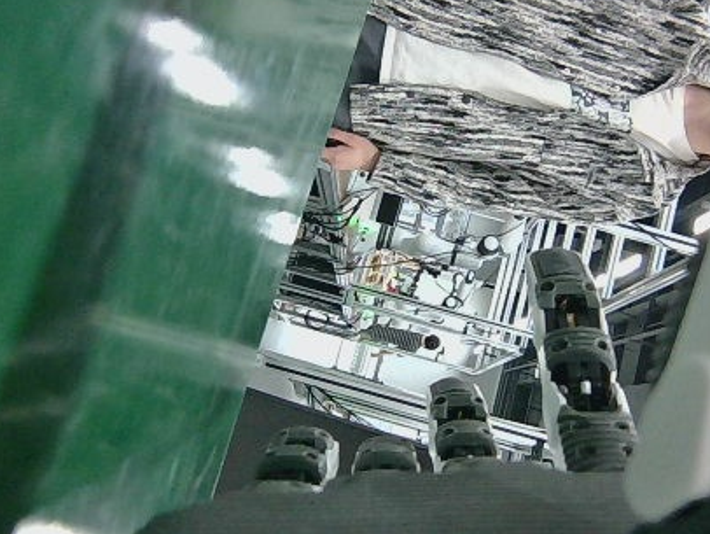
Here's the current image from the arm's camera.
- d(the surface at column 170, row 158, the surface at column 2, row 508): 4.8 centimeters
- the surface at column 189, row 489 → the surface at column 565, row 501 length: 15.6 centimeters
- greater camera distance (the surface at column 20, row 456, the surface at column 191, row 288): the surface at column 191, row 288
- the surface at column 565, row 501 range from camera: 8.6 centimeters
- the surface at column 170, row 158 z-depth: 11.1 centimeters
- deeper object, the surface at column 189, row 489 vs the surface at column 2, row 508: the surface at column 189, row 489
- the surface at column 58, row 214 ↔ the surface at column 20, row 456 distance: 2.8 centimeters
